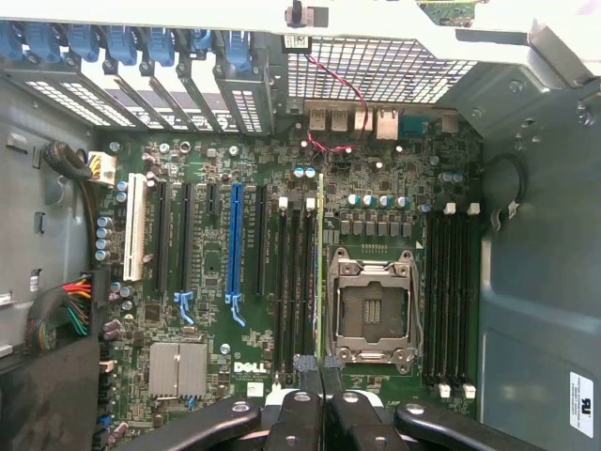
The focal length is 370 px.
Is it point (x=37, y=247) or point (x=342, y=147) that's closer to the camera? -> Point (x=37, y=247)
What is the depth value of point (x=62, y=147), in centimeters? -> Roughly 25.1 cm
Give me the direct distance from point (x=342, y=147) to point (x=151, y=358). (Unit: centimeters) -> Roughly 23.5 cm
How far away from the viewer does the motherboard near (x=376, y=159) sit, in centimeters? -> Roughly 31.7 cm
